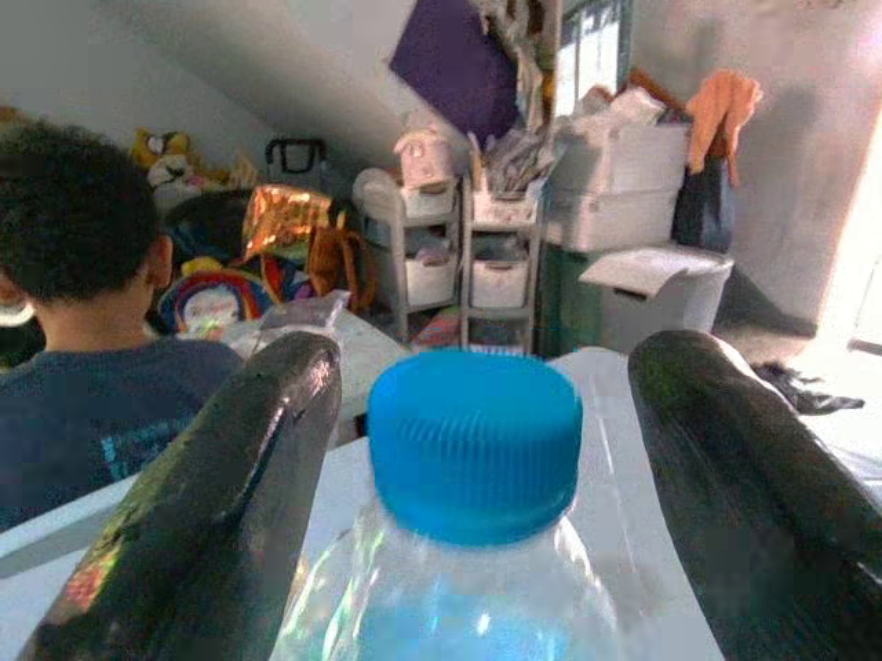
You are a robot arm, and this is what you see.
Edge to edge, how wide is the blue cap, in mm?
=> 29 millimetres
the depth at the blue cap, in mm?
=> 69 millimetres
